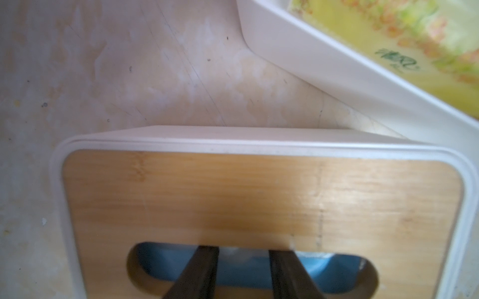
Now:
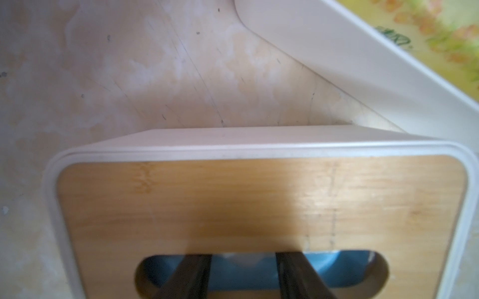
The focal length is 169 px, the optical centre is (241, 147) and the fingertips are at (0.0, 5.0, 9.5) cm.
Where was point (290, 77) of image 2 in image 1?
[297, 95]
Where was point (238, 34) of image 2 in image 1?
[246, 58]
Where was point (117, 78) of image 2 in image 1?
[137, 104]
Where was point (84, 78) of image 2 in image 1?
[109, 105]
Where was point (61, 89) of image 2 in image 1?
[90, 115]
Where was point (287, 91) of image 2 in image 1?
[295, 109]
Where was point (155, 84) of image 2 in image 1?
[170, 107]
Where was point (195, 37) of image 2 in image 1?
[206, 64]
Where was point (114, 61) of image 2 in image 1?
[135, 89]
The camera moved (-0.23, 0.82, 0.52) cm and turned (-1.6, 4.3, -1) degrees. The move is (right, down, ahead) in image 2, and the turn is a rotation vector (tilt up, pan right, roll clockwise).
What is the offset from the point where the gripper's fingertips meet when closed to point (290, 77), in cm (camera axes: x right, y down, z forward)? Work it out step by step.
Same point in image 1: (297, 95)
Lens distortion: small
With the camera's turn undone = (297, 95) rotated by (1.6, -4.3, 1) degrees = (285, 92)
Shift in y = 92 - 77 = 15 px
Pixels from centre = 92 - 147 = -55 px
Depth = (focal length * move down - pixels from centre * move ahead) / shift = (169 * 0.82 - (-55) * 0.52) / 15 = (138.58 - (-28.6)) / 15 = 167.18 / 15 = 11.1 cm
Right of the camera ≈ 3.2 cm
Down from the camera ≈ -4.4 cm
From the fingertips = (right, down, depth) - fingertips = (3.2, -4.4, 11.1) - (0.0, 5.0, 9.5) = (3.2, -9.4, 1.6) cm
Between the fingers? no
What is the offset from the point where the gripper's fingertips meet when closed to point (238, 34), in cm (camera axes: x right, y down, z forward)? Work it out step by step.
Same point in image 1: (246, 58)
Lens distortion: small
With the camera's turn undone = (246, 58) rotated by (1.6, -4.3, 1) degrees = (235, 52)
Shift in y = 52 - 34 = 18 px
Pixels from centre = 52 - 147 = -95 px
Depth = (focal length * move down - pixels from centre * move ahead) / shift = (169 * 0.82 - (-95) * 0.52) / 18 = (138.58 - (-49.4)) / 18 = 187.98 / 18 = 10.4 cm
Right of the camera ≈ -0.2 cm
Down from the camera ≈ -6.6 cm
From the fingertips = (right, down, depth) - fingertips = (-0.2, -6.6, 10.4) - (0.0, 5.0, 9.5) = (-0.2, -11.6, 0.9) cm
Between the fingers? no
